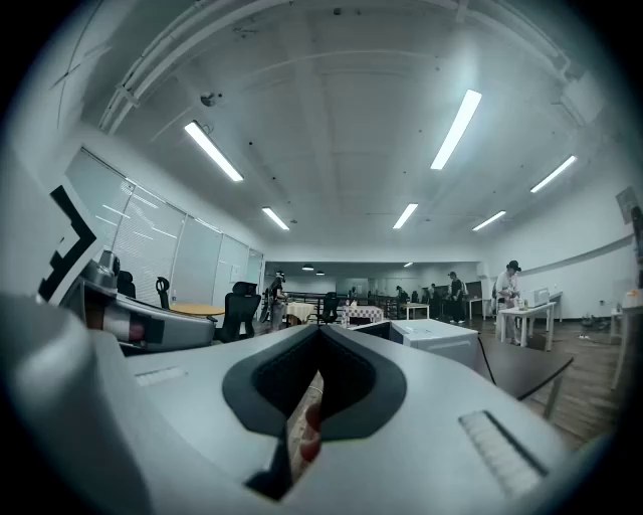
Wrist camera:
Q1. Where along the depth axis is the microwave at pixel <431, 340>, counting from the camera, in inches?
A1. 16.6 inches or so.

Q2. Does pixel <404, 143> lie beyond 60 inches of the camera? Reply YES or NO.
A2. YES

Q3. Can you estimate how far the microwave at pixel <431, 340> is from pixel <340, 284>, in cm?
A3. approx 543.4 centimeters

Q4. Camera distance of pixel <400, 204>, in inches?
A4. 155.6 inches.

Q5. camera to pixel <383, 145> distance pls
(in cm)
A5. Maybe 235.9 centimeters.

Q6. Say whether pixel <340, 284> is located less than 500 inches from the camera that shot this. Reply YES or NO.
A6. YES

